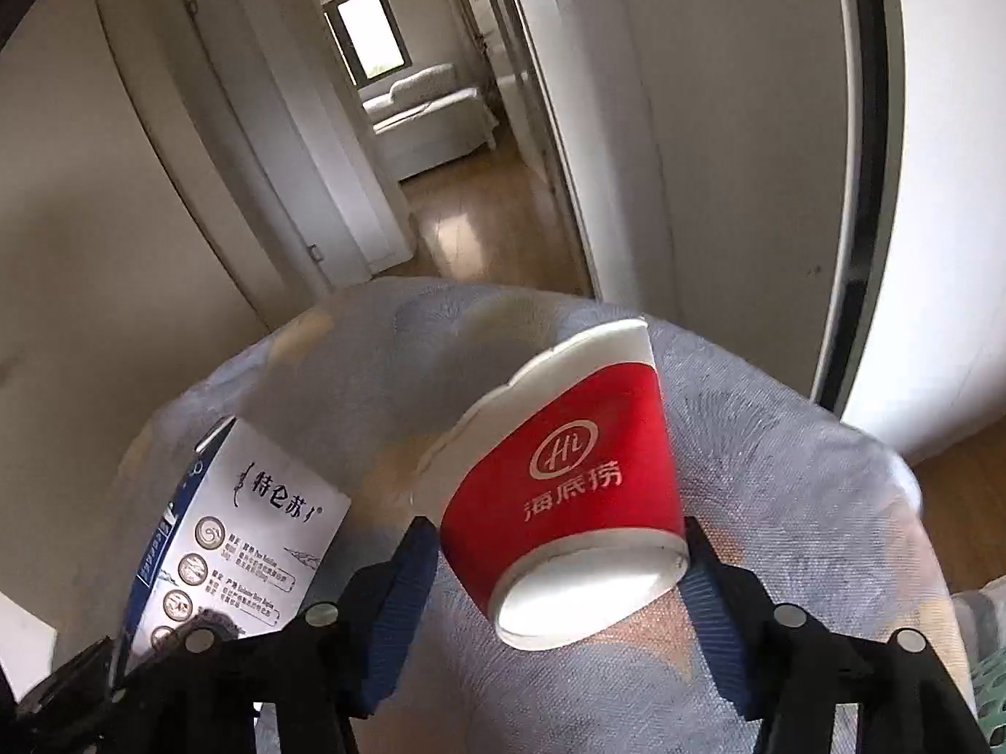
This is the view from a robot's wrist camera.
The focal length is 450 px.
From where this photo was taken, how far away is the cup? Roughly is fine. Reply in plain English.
Roughly 4 in from the viewpoint.
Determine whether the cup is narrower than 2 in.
no
